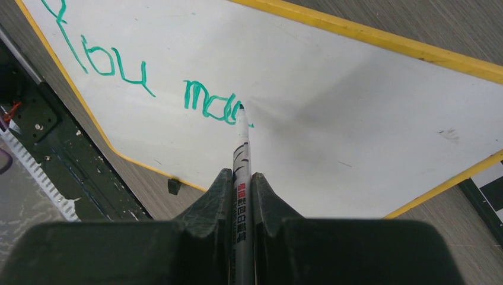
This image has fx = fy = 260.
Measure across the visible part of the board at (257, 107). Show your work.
Actual span ~ 34.0 cm
Edge pixels: (47, 45), (465, 169)
Span in pixels = sqrt((465 - 47)**2 + (169 - 45)**2) = 436 px
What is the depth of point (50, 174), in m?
0.431
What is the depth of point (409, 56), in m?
0.125
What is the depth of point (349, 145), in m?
0.187
